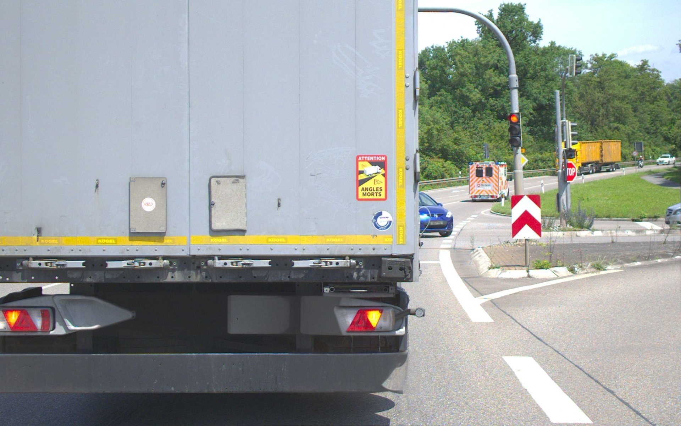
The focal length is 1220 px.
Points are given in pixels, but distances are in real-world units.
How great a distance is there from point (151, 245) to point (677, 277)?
15002 mm

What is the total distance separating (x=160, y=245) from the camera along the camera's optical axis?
6.69m

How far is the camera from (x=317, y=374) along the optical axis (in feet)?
22.2

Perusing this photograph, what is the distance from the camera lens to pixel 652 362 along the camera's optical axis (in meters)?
10.6

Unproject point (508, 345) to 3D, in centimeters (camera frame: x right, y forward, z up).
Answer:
(167, 1197, -133)

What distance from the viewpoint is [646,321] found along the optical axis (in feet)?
45.9

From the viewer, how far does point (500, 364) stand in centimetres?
1054

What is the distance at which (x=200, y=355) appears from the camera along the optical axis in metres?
8.00

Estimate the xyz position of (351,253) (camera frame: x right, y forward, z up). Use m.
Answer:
(0.07, 6.70, -0.25)

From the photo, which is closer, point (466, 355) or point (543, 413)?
point (543, 413)

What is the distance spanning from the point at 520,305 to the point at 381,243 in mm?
9554

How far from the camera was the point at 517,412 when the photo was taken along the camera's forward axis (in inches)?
327

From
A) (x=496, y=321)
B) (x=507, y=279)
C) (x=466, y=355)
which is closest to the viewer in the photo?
(x=466, y=355)

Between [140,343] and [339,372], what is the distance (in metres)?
1.52

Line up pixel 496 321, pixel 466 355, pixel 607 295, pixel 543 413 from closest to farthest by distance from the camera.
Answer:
1. pixel 543 413
2. pixel 466 355
3. pixel 496 321
4. pixel 607 295

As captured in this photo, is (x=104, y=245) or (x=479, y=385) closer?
(x=104, y=245)

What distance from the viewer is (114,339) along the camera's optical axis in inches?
299

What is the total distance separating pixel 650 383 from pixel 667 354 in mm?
1739

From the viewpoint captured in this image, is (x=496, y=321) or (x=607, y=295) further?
(x=607, y=295)

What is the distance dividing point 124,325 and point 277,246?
1.01m

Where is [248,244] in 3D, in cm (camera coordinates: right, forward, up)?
(-49, 665, -20)

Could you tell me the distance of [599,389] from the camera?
9.15 meters

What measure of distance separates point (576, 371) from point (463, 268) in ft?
42.8
